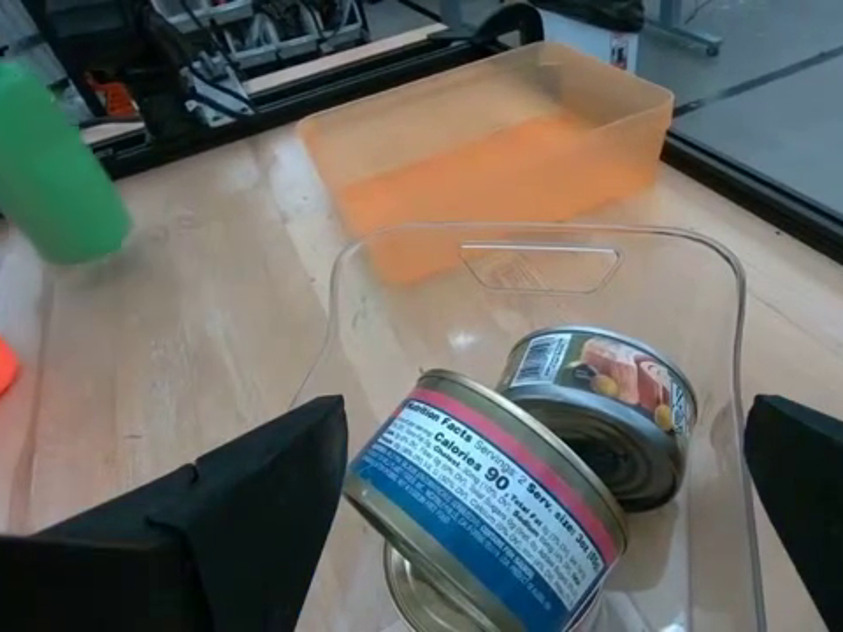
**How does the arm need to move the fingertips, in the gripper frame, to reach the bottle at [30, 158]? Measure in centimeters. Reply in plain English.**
Roughly 32.8 centimeters to the left, 2.3 centimeters up and 30.3 centimeters forward.

